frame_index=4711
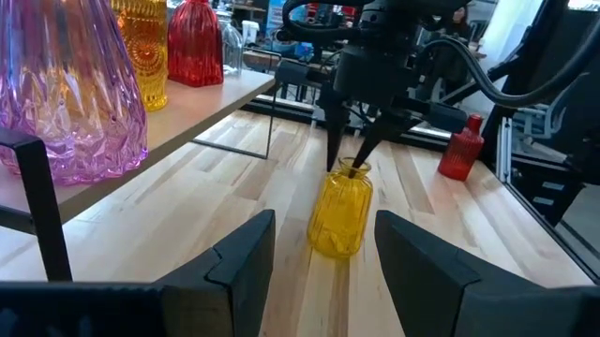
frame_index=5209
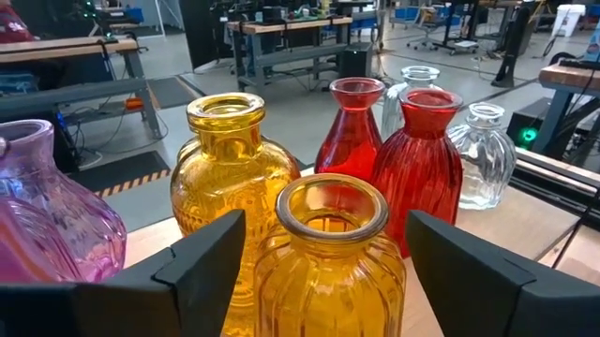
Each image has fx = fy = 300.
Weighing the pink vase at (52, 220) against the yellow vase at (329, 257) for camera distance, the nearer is the yellow vase.
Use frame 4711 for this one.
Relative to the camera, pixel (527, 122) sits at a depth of 3378 millimetres.
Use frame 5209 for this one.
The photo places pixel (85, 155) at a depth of 2616 millimetres.
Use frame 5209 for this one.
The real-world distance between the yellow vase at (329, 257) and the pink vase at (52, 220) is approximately 154 millimetres.
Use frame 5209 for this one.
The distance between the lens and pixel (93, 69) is 2645 millimetres.
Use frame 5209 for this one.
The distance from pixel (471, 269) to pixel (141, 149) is 3019 millimetres.
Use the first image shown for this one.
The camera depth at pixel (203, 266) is 65 millimetres.
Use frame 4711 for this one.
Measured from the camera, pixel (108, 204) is 364 millimetres away.
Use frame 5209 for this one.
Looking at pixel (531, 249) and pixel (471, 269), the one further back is pixel (531, 249).
